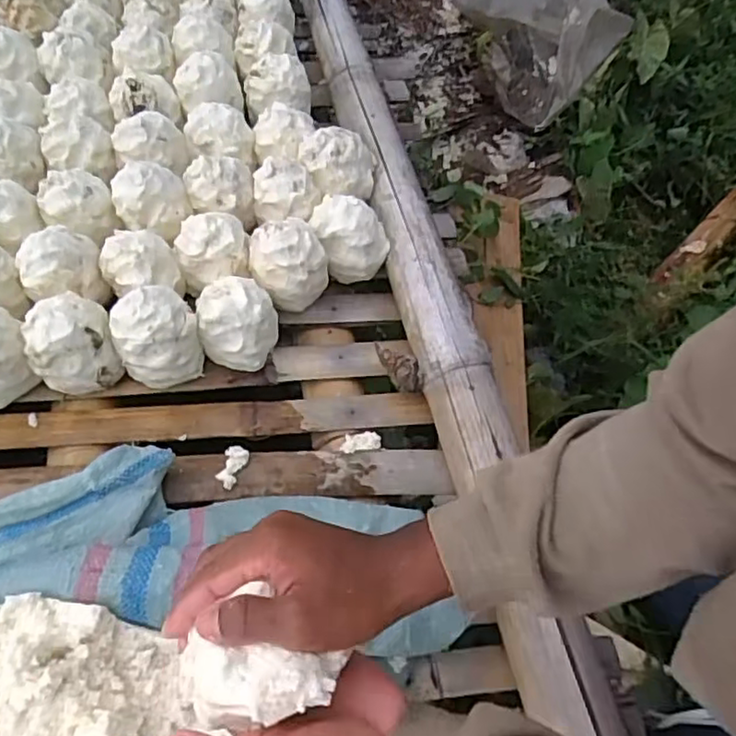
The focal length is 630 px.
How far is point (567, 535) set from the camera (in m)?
0.366

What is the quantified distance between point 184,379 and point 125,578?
0.215 metres

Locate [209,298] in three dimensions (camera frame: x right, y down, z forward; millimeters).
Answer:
(-164, -72, 626)

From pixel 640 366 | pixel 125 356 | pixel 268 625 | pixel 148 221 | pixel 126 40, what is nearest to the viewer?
pixel 268 625

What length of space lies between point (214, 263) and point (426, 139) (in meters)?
1.457

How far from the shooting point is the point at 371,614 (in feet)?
1.193

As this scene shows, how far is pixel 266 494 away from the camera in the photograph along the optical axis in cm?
62.9

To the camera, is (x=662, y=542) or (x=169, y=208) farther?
(x=169, y=208)

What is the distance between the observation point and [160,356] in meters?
0.611

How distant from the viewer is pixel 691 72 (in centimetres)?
216.2

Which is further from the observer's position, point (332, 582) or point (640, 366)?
point (640, 366)

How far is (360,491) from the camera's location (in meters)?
0.651

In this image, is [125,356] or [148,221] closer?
[125,356]

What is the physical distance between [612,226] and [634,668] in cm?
168.2

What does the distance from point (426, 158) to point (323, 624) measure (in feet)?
5.876

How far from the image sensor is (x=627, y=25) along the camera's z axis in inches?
88.84

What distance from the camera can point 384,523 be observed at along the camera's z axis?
583 mm

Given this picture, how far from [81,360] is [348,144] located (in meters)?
0.378

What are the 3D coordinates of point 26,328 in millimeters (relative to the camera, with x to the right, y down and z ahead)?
(-333, -38, 581)

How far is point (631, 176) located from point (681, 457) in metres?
1.998

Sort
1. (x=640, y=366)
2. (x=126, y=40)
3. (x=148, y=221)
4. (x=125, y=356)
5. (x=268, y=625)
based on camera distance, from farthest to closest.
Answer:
(x=640, y=366), (x=126, y=40), (x=148, y=221), (x=125, y=356), (x=268, y=625)

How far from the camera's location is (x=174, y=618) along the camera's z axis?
1.258ft

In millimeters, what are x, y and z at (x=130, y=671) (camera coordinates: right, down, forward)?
(-190, 238, 511)
